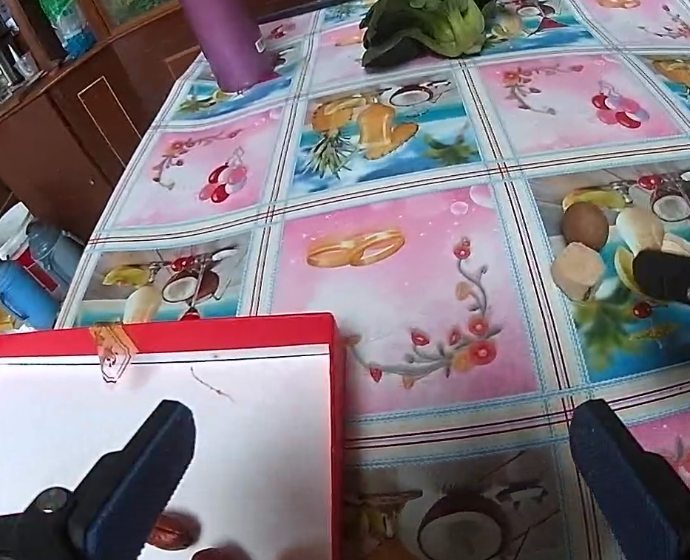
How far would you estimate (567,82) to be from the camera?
0.957 ft

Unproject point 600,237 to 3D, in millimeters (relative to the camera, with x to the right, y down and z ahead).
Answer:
(120, -20, 189)

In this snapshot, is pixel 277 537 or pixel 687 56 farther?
pixel 687 56

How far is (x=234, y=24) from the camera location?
379 mm

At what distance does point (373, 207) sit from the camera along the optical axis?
0.854ft

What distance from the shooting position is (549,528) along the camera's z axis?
0.135 metres

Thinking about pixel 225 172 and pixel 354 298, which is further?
pixel 225 172

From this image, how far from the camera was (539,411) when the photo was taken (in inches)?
6.47

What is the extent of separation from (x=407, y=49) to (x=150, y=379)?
0.323 meters

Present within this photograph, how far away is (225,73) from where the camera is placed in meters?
0.413

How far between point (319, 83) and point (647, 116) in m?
0.275

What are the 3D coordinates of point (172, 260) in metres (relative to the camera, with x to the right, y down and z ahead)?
(-0.114, -0.013, 0.285)

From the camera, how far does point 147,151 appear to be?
37.4cm

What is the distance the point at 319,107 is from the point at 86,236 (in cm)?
147.5

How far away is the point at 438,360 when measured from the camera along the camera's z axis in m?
0.193

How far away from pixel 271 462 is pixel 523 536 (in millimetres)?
105

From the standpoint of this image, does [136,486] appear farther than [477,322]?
No

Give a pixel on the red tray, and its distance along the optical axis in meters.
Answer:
(336, 381), 0.171 meters
